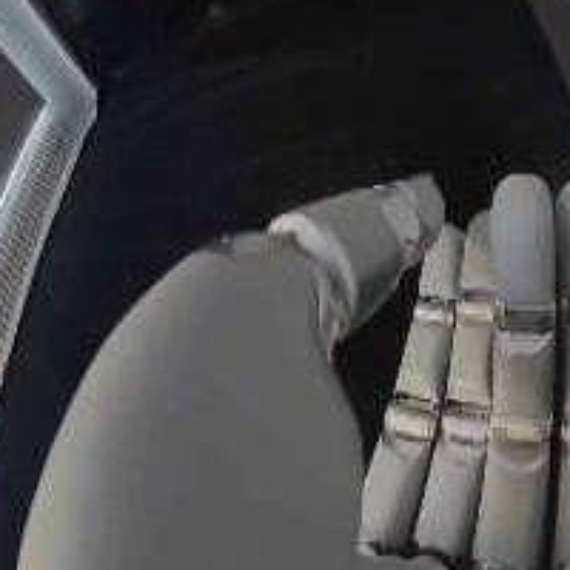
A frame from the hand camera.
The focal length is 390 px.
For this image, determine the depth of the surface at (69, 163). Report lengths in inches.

56.4 in or so.

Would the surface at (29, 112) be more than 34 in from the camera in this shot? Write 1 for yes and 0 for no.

1

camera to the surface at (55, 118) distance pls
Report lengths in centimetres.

Roughly 137.5 cm from the viewpoint.

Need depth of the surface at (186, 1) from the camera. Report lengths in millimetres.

1188 mm from the camera.

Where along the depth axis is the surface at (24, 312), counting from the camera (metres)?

Approximately 1.298 m.

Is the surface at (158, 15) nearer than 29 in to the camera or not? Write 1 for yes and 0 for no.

0

